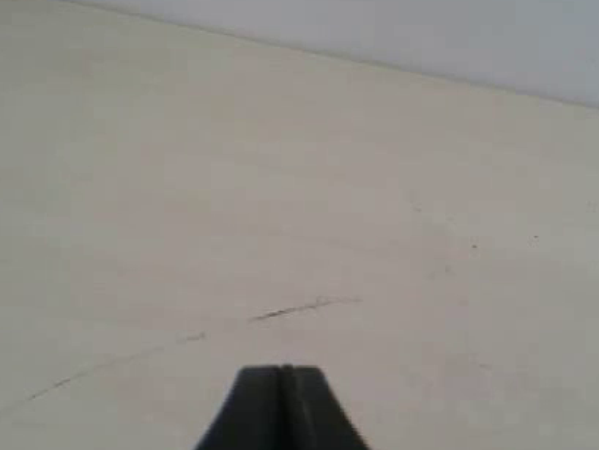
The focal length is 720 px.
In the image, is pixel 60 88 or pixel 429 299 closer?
pixel 429 299

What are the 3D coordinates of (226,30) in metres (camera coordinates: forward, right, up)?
(0.667, -0.068, 0.180)

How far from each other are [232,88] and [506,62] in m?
0.266

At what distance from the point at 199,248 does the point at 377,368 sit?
4.86 inches

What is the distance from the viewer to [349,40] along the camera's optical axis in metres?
0.669

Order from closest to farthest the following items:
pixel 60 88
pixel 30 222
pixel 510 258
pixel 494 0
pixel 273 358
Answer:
1. pixel 273 358
2. pixel 30 222
3. pixel 510 258
4. pixel 60 88
5. pixel 494 0

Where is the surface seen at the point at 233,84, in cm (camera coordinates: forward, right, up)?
(58.0, -5.3, 11.3)

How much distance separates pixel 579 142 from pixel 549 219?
0.132 meters

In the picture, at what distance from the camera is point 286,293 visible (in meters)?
0.393

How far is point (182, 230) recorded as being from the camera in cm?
42.1

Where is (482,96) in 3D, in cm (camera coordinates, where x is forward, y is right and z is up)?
(64.1, 16.1, 11.3)

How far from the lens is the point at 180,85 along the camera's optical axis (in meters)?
0.564

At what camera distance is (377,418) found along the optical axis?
335mm

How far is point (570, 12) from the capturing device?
0.641 meters

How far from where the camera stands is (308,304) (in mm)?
390

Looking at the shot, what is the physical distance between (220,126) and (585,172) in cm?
27.9

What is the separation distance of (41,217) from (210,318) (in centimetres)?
12.1

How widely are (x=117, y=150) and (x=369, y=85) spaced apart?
24.1 cm

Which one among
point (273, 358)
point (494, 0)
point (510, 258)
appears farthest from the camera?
point (494, 0)

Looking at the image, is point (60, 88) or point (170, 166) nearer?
point (170, 166)

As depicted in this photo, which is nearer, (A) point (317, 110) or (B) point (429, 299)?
(B) point (429, 299)

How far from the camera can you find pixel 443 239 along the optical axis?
0.458m

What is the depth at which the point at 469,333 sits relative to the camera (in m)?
0.392
